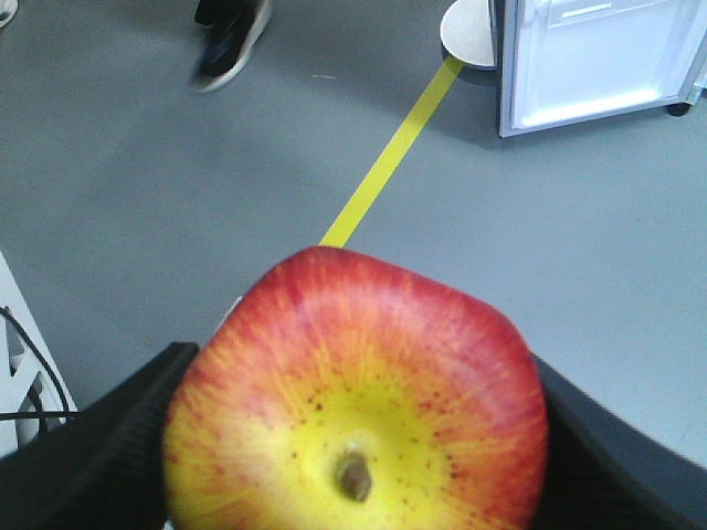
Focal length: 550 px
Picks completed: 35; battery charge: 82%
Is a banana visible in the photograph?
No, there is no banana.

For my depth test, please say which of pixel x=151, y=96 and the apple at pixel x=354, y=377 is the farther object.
pixel x=151, y=96

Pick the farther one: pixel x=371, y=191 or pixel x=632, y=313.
pixel x=371, y=191

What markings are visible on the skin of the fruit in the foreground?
Streaks and small dark specks

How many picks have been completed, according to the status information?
A total of 35 picks have been completed.

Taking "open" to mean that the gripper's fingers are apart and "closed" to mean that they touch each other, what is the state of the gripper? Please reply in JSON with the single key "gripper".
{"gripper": "open"}

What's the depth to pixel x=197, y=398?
0.091 metres

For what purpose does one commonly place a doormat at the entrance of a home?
A doormat is commonly used for wiping dirt and moisture from one's shoes before entering.

